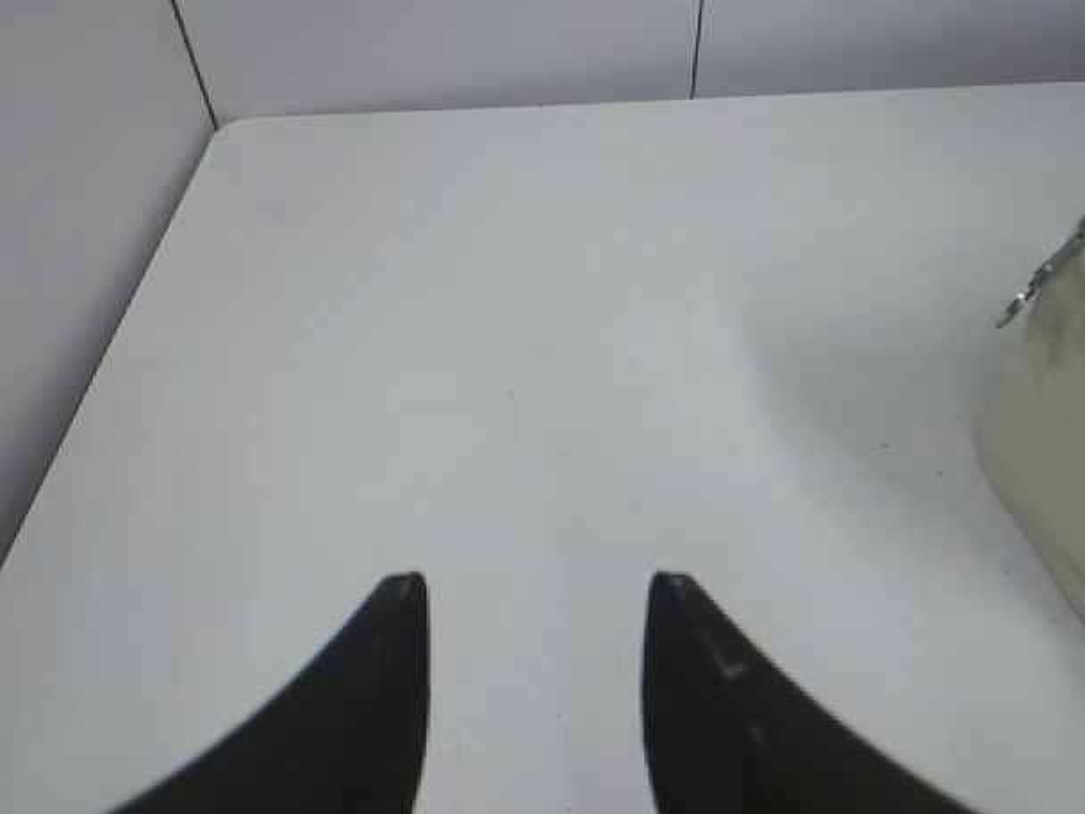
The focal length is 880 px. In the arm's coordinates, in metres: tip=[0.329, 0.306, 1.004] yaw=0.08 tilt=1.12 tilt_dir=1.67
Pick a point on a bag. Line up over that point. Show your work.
Bag: pixel (1043, 429)
Where the gripper would land: below the picture
Gap right in the picture ~ 0.204 m
Gap up in the picture ~ 0.182 m
Picture right, in the arm's axes = (cos(yaw), sin(yaw)) = (cos(0.08), sin(0.08)) = (0.997, 0.080)
Picture up, in the arm's axes = (-sin(yaw), cos(yaw)) = (-0.080, 0.997)
Move = gap right * picture right + gap up * picture up = 0.204 * (0.997, 0.080) + 0.182 * (-0.080, 0.997) = (0.189, 0.198) m
Target = tip + move = (0.329, 0.306) + (0.189, 0.198) = (0.518, 0.504) m
Distance to move = sqrt(0.189**2 + 0.198**2) = 0.274 m
Lined up before the move (within 0.02 m)? 0.274 >= 0.02, so no
